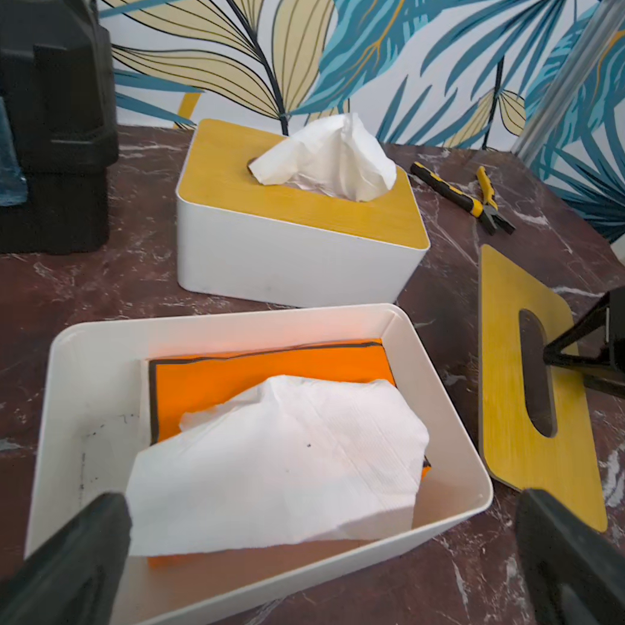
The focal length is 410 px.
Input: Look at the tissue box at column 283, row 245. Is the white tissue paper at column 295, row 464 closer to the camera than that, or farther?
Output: closer
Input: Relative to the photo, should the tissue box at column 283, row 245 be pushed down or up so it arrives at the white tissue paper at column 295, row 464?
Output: down
